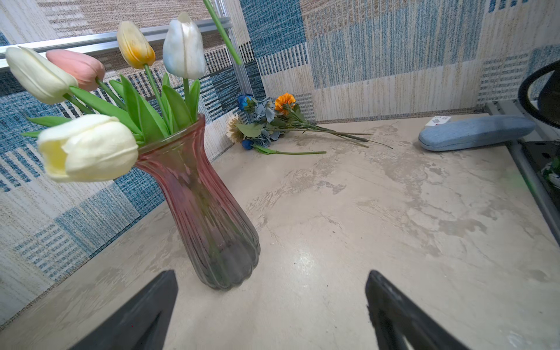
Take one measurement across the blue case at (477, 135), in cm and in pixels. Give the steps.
Real size ≈ 5.1 cm
Opposite edges: (474, 118), (479, 146)
Apparent size = √((479 - 474)² + (146 - 118)²) = 28 px
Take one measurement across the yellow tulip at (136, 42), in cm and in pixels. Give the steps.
Real size ≈ 3.1 cm
Opposite edges: (121, 53), (145, 37)
Apparent size = √((145 - 121)² + (53 - 37)²) = 29 px
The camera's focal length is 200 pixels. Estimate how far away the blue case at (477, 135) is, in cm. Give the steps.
Depth = focal length · real size / apparent size = 200 · 5.1 / 28 = 36.4 cm
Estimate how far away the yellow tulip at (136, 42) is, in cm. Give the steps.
Depth = focal length · real size / apparent size = 200 · 3.1 / 29 = 21.4 cm
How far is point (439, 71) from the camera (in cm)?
49.6
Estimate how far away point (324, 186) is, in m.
0.41
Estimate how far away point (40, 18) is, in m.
0.39
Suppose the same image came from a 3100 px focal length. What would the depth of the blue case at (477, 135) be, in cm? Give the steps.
Depth = focal length · real size / apparent size = 3100 · 5.1 / 28 = 564.6 cm
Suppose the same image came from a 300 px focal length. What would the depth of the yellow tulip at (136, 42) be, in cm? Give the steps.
Depth = focal length · real size / apparent size = 300 · 3.1 / 29 = 32.1 cm
